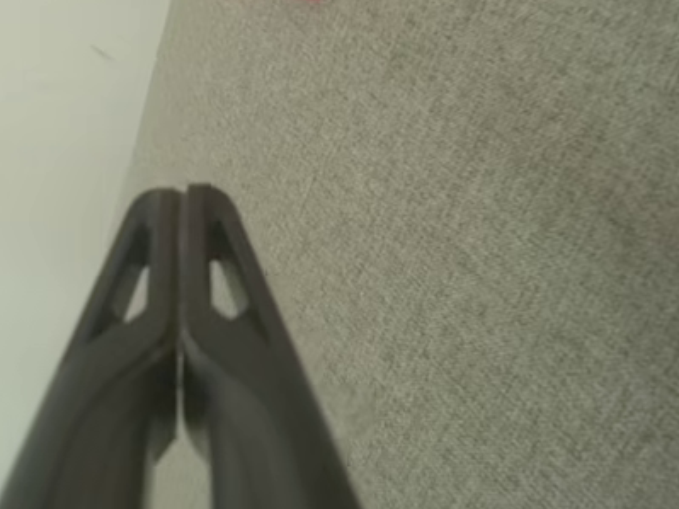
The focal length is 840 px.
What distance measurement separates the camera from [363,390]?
0.207 m

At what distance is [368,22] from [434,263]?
0.216 feet

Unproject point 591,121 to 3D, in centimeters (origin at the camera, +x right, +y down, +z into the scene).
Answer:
(4.3, -2.3, 15.3)

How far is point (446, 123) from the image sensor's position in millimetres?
186

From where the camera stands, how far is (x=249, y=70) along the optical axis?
0.271 metres

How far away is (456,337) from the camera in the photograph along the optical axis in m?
0.181

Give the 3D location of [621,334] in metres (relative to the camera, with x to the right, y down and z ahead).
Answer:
(0.045, 0.012, 0.149)

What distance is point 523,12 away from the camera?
6.58 inches

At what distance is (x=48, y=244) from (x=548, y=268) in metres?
0.553

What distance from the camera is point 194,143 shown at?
0.311m

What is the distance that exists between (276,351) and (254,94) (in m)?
0.195

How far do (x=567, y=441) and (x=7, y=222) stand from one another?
0.549 metres

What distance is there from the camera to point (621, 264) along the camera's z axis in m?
0.149

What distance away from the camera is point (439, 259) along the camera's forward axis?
18.6 cm

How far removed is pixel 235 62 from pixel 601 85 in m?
0.158

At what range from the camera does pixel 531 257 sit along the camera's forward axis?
0.541ft

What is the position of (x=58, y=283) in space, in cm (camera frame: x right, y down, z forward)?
(-22.9, 2.6, 67.1)
